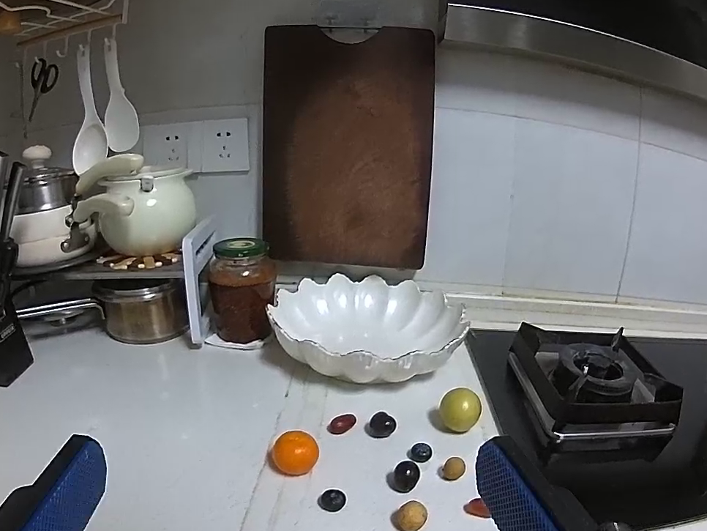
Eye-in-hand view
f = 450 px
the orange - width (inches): 1.8
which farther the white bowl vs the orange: white bowl
